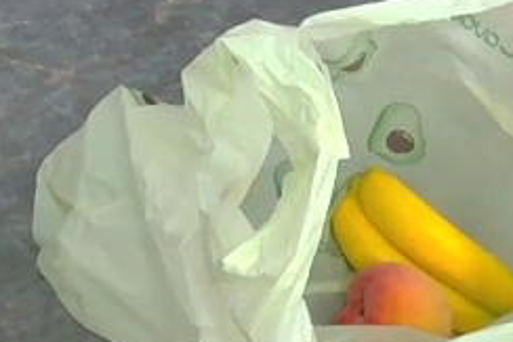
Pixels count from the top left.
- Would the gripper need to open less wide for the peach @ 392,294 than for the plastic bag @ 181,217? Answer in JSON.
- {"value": "yes"}
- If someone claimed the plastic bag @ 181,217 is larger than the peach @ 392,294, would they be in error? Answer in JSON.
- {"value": "no"}
